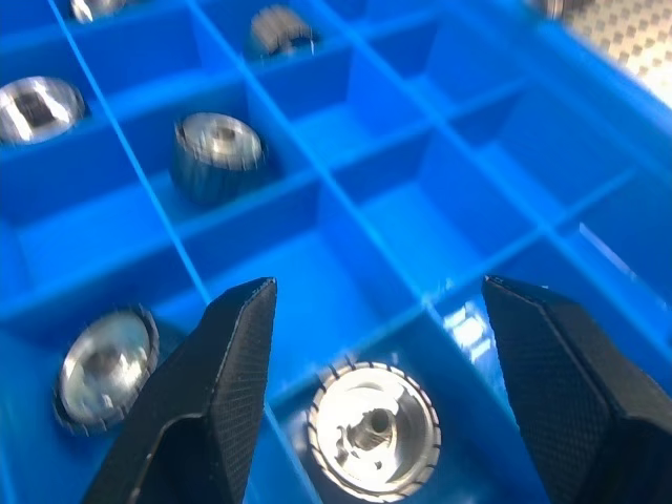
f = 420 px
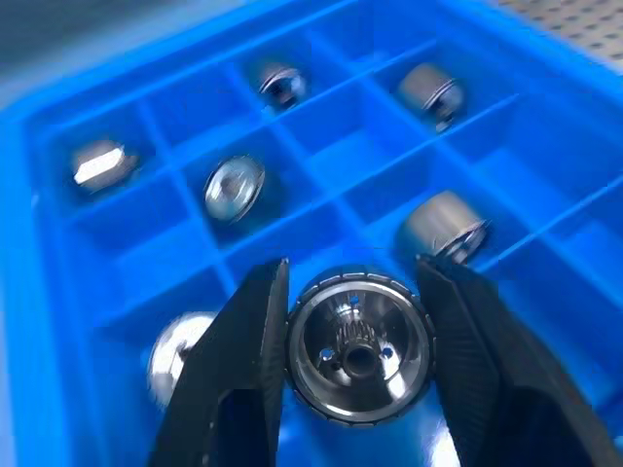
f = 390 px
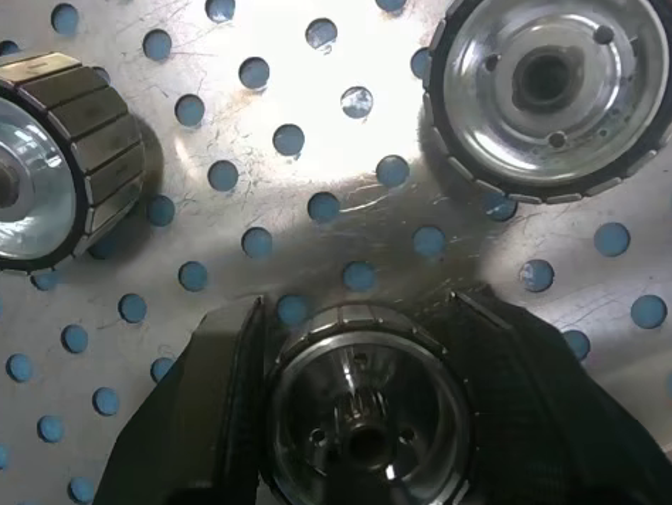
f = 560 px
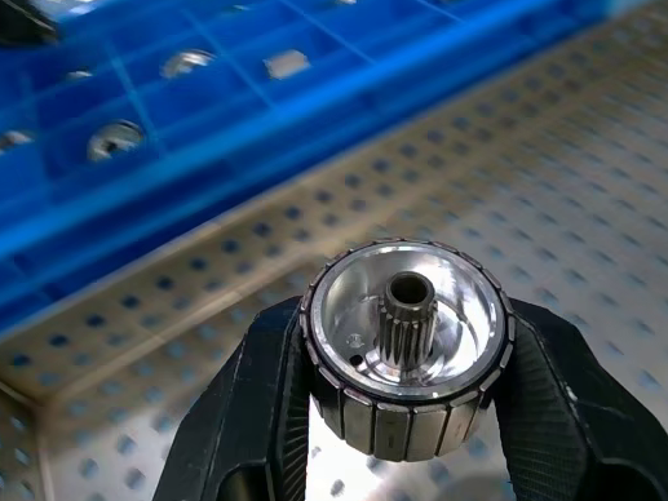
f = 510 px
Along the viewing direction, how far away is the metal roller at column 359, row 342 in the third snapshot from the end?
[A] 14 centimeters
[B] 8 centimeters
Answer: B
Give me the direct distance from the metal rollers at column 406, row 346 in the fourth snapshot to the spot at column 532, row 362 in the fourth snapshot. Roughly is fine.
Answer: 2 centimeters.
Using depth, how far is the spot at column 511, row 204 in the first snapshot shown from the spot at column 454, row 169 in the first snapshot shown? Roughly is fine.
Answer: 3 centimeters.
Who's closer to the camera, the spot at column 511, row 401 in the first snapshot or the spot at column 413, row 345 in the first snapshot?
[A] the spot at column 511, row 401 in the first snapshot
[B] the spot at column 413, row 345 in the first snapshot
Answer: A
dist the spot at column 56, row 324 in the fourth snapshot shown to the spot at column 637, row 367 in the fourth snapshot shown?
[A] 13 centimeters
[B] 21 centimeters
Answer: B
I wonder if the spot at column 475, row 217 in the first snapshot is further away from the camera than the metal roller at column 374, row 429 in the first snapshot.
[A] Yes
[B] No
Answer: A
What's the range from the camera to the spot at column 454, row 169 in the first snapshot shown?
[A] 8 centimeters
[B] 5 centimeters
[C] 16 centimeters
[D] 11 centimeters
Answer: C
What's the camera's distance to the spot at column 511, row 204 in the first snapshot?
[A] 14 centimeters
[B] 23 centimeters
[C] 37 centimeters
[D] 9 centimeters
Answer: A
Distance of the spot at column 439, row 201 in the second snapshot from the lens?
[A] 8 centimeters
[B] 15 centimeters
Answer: B
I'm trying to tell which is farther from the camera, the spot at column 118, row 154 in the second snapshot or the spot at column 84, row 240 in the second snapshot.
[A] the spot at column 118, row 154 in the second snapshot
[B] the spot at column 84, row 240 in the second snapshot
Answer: A
